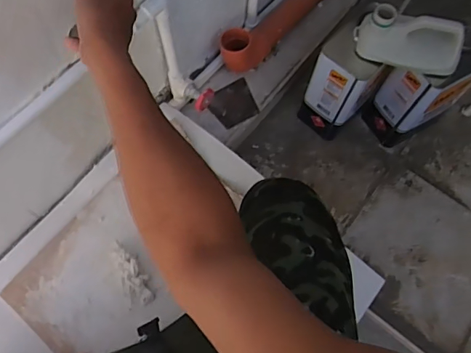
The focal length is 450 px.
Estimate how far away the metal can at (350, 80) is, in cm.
92.3
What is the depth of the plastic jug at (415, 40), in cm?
79.5
